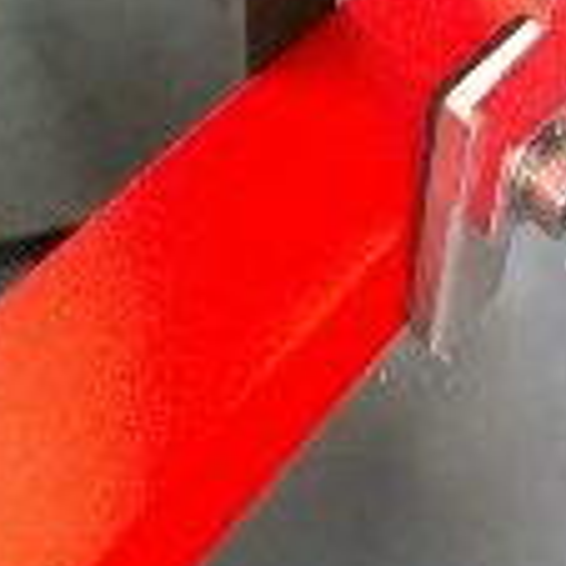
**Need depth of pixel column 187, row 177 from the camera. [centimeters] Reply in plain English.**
The distance from the camera to pixel column 187, row 177 is 15.3 centimeters.

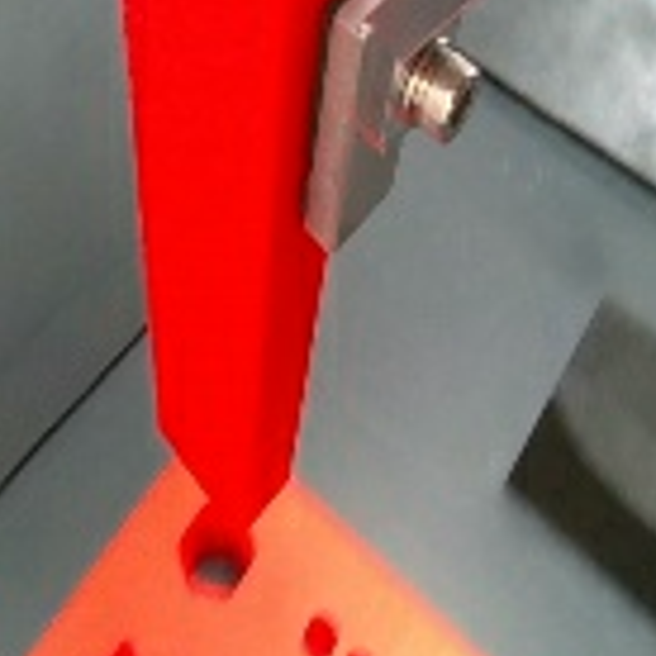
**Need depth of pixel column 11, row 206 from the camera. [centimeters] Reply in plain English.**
The distance from the camera to pixel column 11, row 206 is 39.8 centimeters.

